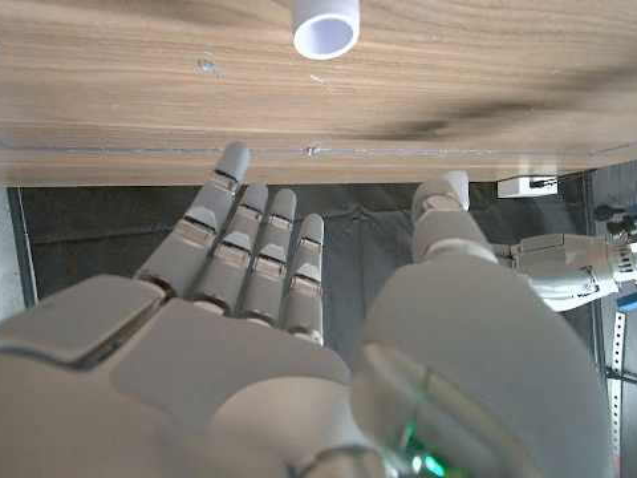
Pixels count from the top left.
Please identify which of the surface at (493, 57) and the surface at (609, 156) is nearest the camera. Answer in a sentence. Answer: Of the surface at (609, 156) and the surface at (493, 57), the one nearer the lens is the surface at (493, 57).
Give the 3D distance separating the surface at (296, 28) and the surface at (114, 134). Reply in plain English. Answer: Straight-line distance, the surface at (296, 28) to the surface at (114, 134): 317 millimetres.
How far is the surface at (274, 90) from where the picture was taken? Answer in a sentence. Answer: The surface at (274, 90) is at a depth of 286 millimetres.
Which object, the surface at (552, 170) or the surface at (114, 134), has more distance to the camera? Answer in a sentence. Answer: Of the surface at (552, 170) and the surface at (114, 134), the more remote from the camera is the surface at (552, 170).
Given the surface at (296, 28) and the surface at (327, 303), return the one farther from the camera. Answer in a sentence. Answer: Comparing the surface at (327, 303) and the surface at (296, 28), the more distant object is the surface at (327, 303).
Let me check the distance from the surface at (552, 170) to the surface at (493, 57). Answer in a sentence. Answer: The real-world distance between the surface at (552, 170) and the surface at (493, 57) is approximately 721 millimetres.
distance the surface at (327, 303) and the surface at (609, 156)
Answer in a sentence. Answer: The estimated distance from the surface at (609, 156) to the surface at (327, 303) is 697 millimetres.
